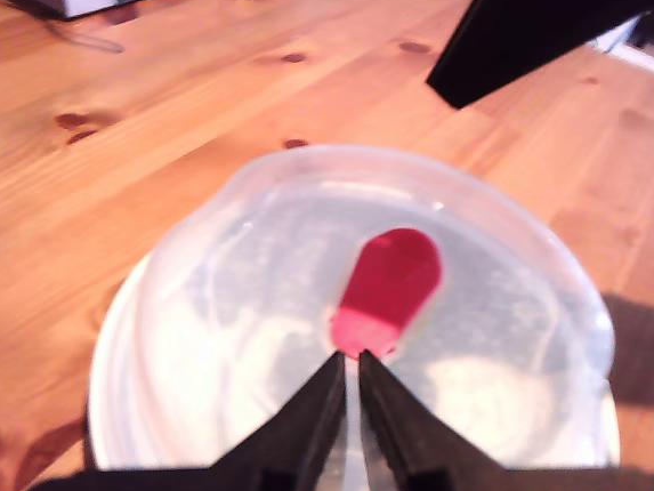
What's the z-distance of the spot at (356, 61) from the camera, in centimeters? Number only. 40.7
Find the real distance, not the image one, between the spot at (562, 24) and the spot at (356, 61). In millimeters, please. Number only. 306
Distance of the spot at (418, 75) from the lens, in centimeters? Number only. 40.6
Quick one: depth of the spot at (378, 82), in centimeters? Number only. 39.0
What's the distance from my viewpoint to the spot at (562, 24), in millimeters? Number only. 117
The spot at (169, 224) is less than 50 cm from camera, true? Yes
